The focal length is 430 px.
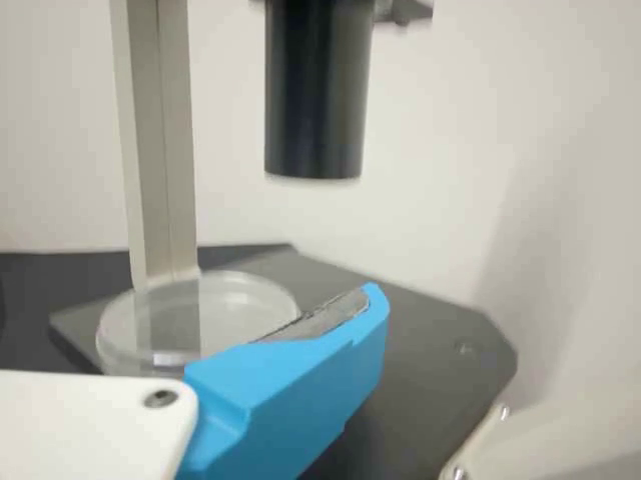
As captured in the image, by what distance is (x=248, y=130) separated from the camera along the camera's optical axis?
1.967 ft

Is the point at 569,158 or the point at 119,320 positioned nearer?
the point at 119,320

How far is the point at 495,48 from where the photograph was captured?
1.039 ft

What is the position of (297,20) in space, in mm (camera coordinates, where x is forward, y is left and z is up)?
(161, 7, 81)

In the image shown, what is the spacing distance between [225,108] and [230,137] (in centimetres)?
3.8

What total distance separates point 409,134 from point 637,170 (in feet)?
0.573

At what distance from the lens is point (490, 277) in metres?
0.342

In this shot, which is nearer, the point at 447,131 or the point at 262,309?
the point at 262,309

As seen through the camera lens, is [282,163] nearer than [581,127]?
Yes

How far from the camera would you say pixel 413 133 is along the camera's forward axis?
1.247ft

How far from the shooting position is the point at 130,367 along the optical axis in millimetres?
146

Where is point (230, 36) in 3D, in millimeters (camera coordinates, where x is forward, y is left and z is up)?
(563, 110, 262)

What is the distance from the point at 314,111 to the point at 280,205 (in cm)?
41.2

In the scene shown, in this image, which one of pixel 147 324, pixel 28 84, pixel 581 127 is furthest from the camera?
pixel 28 84

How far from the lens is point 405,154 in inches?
15.36

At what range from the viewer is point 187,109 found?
26.7cm

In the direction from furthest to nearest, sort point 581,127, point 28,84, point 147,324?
point 28,84, point 581,127, point 147,324

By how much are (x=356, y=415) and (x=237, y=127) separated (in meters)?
0.511

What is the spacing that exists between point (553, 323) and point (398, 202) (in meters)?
0.164

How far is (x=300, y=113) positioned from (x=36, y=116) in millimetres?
685

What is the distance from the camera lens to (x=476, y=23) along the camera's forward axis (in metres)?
0.326

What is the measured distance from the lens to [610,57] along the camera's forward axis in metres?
0.261

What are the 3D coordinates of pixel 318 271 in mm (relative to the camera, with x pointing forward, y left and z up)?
(272, -1, -19)
